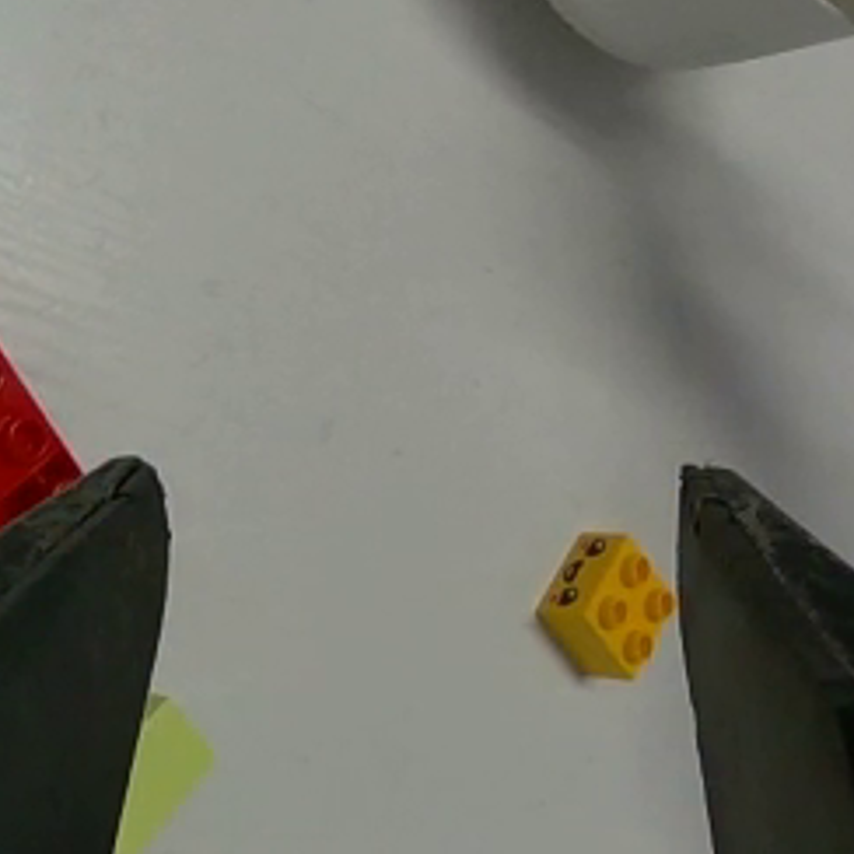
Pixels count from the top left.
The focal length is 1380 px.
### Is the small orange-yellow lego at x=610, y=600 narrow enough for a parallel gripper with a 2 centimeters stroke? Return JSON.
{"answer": false}

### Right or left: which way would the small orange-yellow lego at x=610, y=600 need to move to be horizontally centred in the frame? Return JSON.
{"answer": "left"}

